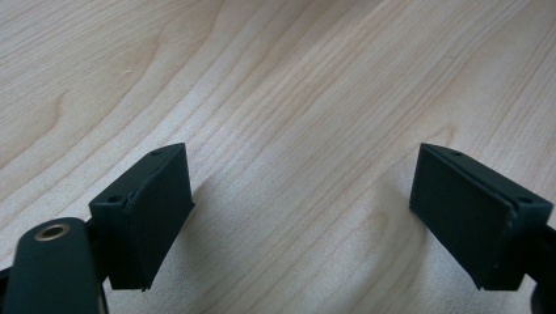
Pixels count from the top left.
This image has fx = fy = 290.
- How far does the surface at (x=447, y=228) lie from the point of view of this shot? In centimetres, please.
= 6.9
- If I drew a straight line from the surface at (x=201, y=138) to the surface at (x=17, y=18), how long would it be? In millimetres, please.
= 125
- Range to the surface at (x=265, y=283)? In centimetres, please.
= 9.1
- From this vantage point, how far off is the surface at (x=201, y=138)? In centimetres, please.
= 11.4
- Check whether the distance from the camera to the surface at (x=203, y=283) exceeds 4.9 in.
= no
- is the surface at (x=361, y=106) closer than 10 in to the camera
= yes
